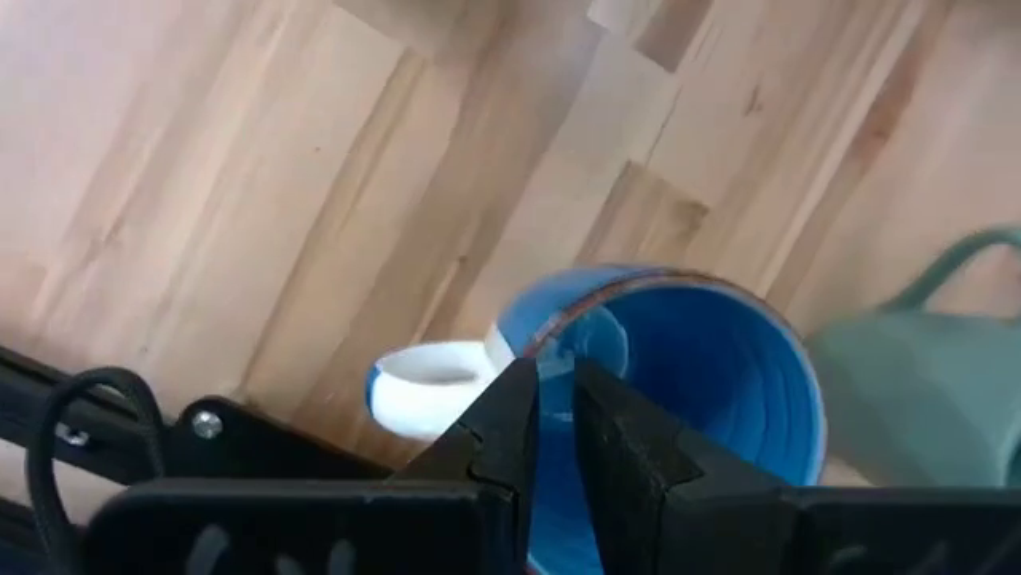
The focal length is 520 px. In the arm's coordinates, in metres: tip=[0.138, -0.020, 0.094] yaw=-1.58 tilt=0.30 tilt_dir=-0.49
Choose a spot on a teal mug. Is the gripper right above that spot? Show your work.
Teal mug: pixel (916, 366)
Where the gripper would land: (502, 316)
Gap right in the picture ≈ 0.139 m
Gap up in the picture ≈ -0.013 m
Picture right, in the arm's axes = (cos(yaw), sin(yaw)) = (cos(-1.58), sin(-1.58)) = (-0.009, -1.000)
Picture up, in the arm's axes = (-sin(yaw), cos(yaw)) = (1.000, -0.009)
Move = gap right × picture right + gap up × picture up = 0.139 × (-0.009, -1.000) + (-0.013) × (1.000, -0.009) = (-0.014, -0.139) m
Goal = tip + move = (0.138, -0.020) + (-0.014, -0.139) = (0.124, -0.159) m
Distance to move = √((-0.014)² + (-0.139)²) = 0.140 m
Lined up (within 0.02 m)? 0.140 ≥ 0.02, so no
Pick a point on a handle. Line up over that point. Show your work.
Handle: pixel (930, 277)
Where the gripper would land: (502, 316)
Gap right in the picture ≈ 0.209 m
Gap up in the picture ≈ 0.014 m
Picture right, in the arm's axes = (cos(yaw), sin(yaw)) = (cos(-1.58), sin(-1.58)) = (-0.009, -1.000)
Picture up, in the arm's axes = (-sin(yaw), cos(yaw)) = (1.000, -0.009)
Move = gap right × picture right + gap up × picture up = 0.209 × (-0.009, -1.000) + 0.014 × (1.000, -0.009) = (0.012, -0.209) m
Goal = tip + move = (0.138, -0.020) + (0.012, -0.209) = (0.150, -0.229) m
Distance to move = √(0.012² + (-0.209)²) = 0.209 m
Lined up before the move (within 0.02 m)? 0.209 ≥ 0.02, so no
